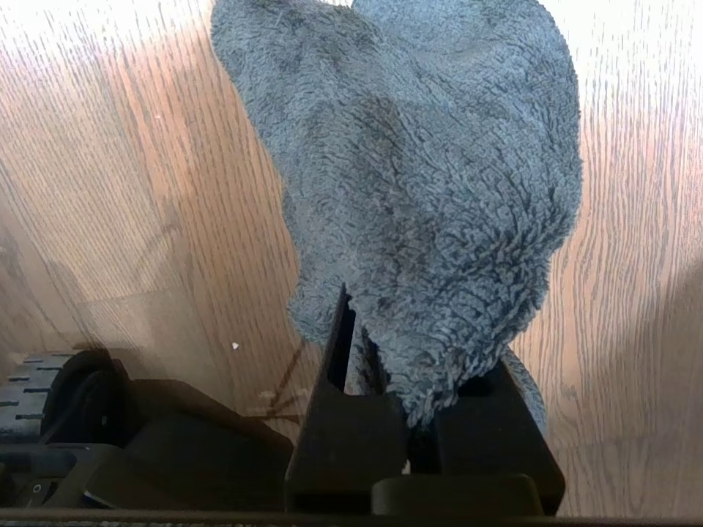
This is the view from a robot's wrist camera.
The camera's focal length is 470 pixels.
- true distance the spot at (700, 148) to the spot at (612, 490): 0.444 meters
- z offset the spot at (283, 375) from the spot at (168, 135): 0.109 meters
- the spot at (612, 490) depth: 0.610 meters
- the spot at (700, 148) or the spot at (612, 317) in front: the spot at (700, 148)
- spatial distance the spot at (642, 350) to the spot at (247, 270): 0.446 meters
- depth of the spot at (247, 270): 0.487 meters
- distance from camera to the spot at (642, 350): 0.523 meters
